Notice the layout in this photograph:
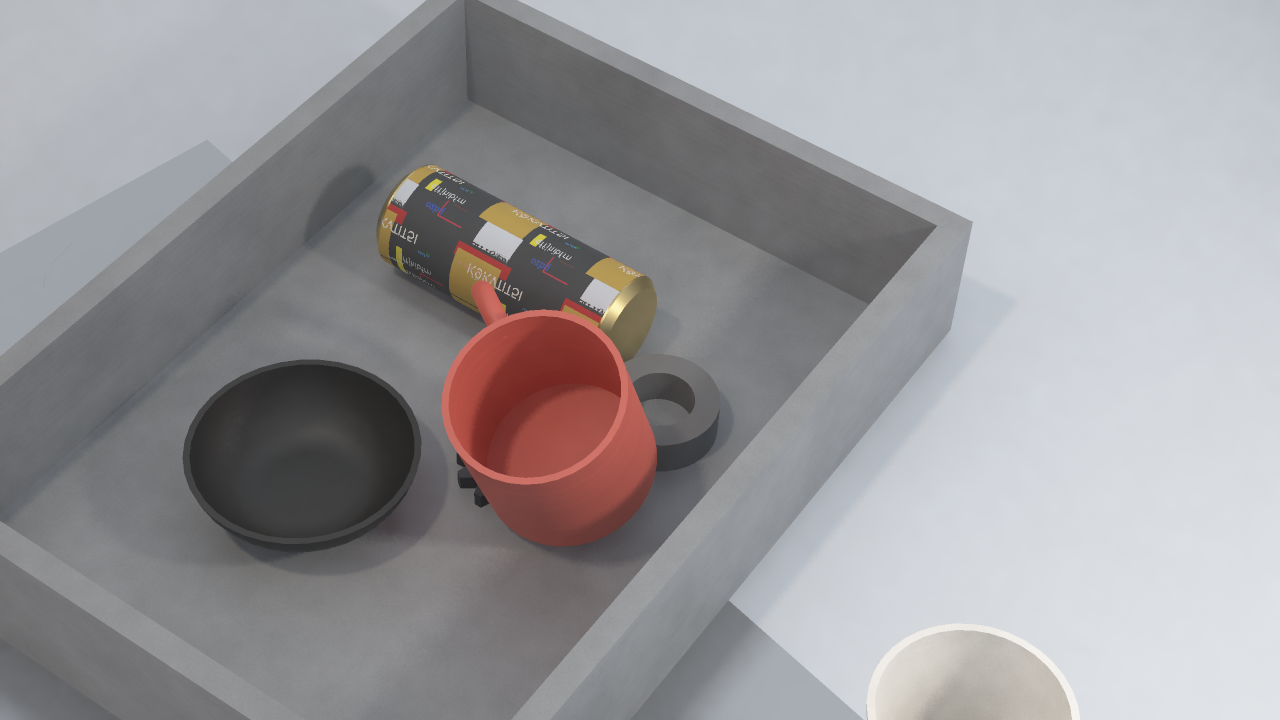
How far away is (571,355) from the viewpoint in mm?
1004

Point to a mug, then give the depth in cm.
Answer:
(548, 423), 102.7 cm

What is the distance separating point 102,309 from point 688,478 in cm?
27.4

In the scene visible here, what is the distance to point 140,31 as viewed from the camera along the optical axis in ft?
4.069

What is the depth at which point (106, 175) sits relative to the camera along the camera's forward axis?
1.166 meters

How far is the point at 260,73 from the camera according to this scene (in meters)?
1.221

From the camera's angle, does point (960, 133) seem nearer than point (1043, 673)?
No

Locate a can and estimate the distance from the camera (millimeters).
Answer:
[509,255], 1062 millimeters

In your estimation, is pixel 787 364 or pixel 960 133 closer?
pixel 787 364

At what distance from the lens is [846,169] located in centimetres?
107.6

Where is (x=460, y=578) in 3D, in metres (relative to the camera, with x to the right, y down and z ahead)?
(-0.079, 0.096, 1.001)

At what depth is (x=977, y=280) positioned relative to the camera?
3.737ft

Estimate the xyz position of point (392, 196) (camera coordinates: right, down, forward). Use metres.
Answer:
(-0.118, -0.078, 1.086)

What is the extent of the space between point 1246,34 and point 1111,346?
260 mm

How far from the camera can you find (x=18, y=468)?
1.010 meters

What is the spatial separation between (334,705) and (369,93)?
0.320 meters

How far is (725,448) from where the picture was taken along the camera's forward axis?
1055 mm

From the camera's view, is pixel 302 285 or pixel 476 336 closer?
pixel 476 336

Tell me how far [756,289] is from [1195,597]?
0.260 meters
